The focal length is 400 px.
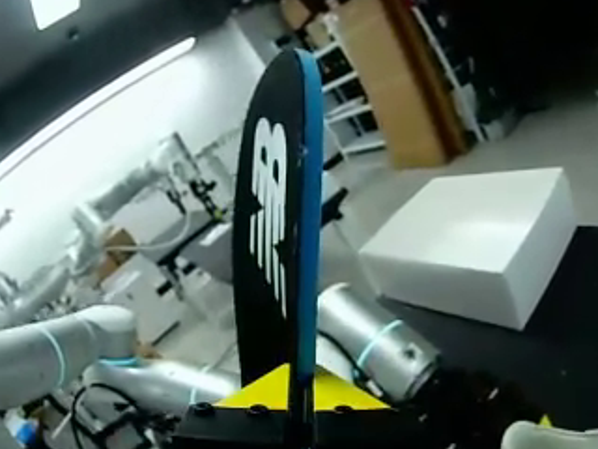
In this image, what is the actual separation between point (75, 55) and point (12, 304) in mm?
3702

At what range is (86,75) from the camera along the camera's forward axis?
3.960 metres

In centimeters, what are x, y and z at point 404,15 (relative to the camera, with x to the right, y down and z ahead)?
(92.2, -182.5, 304.2)

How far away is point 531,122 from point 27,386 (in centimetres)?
379.6

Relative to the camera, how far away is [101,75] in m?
4.039

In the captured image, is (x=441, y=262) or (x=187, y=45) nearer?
(x=441, y=262)

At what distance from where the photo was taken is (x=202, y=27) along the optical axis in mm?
4532

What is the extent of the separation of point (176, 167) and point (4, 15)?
2633 mm

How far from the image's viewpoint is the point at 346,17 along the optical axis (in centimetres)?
341.2

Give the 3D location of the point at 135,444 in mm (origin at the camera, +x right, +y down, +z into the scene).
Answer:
(-786, 1053, 1575)

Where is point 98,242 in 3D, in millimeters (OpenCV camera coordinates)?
(-731, 64, 1311)

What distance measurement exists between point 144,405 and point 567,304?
2.424 ft

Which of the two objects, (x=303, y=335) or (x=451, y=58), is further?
(x=451, y=58)

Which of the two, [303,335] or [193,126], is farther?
[193,126]

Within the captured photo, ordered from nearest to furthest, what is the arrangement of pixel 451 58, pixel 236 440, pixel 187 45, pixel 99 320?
pixel 236 440
pixel 99 320
pixel 451 58
pixel 187 45

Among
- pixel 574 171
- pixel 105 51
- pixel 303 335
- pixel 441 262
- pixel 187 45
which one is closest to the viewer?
pixel 303 335

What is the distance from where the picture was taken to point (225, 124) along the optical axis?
182.41 inches

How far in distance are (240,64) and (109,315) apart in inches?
185.66

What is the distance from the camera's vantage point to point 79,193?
156.61 inches

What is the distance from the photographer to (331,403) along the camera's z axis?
0.093 m

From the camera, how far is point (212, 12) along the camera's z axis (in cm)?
456.4

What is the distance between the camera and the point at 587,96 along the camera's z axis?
2791 millimetres

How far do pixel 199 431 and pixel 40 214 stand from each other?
470.9cm
